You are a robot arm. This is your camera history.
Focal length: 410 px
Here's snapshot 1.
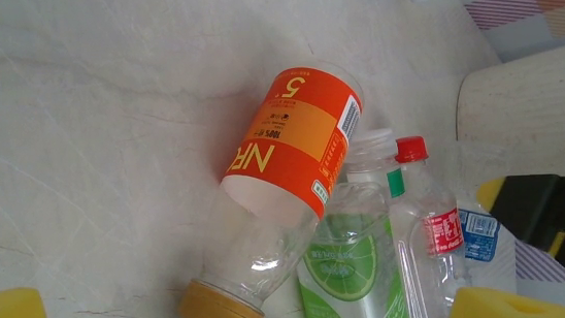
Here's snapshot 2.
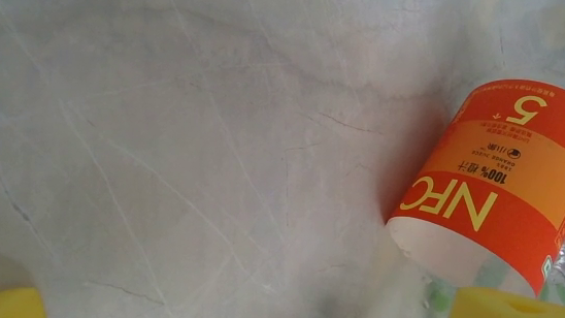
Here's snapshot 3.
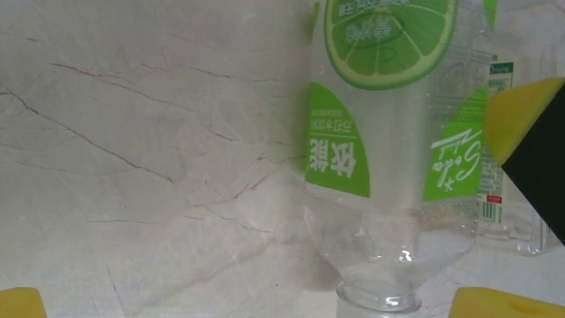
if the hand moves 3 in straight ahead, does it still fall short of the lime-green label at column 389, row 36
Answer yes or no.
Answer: no
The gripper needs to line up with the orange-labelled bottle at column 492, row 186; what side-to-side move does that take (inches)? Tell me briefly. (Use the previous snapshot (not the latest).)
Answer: It comes to 3.5 in to the right.
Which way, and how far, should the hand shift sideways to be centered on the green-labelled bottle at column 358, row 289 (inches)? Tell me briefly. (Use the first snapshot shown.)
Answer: Looks like 2.6 in to the right.
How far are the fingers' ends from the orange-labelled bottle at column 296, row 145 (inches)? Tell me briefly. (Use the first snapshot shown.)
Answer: I estimate 4.9 in.
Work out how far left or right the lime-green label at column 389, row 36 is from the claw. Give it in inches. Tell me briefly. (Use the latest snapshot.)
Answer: For the lime-green label at column 389, row 36: 1.8 in to the right.
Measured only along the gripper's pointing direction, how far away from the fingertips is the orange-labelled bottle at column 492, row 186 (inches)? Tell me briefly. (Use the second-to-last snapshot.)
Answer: Something like 2.3 in.
